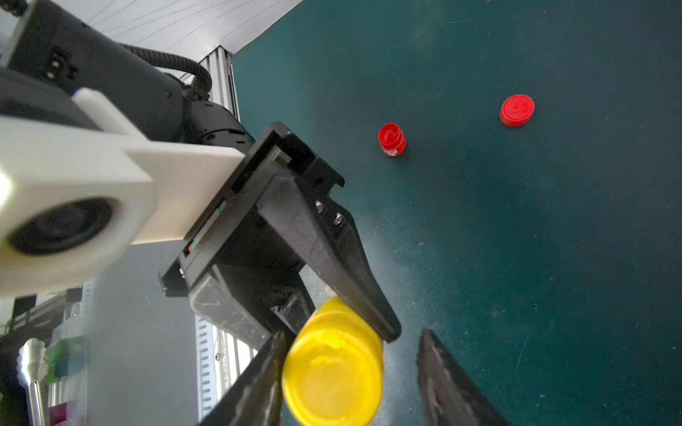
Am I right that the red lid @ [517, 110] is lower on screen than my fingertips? No
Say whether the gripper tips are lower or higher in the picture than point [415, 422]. Higher
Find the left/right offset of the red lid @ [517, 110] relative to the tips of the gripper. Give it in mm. Right 199 mm
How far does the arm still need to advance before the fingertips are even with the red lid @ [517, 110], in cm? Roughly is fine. 24 cm
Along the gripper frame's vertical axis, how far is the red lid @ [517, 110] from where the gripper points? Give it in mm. Up 58 mm
